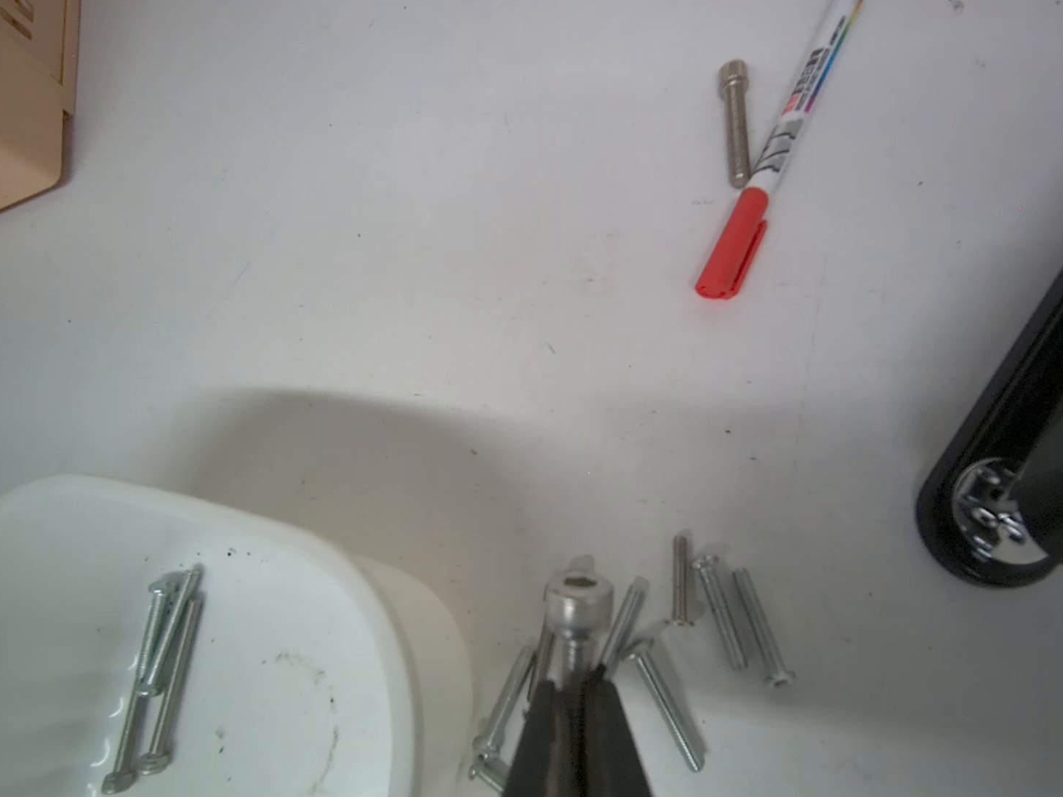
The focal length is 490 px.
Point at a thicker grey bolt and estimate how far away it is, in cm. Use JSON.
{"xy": [640, 651], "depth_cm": 15.8}
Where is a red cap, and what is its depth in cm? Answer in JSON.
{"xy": [728, 265], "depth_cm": 17.7}
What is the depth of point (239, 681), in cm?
18.1
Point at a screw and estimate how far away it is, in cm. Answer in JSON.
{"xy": [776, 675], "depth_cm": 14.8}
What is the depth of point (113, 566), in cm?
17.9
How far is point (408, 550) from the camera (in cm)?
18.2
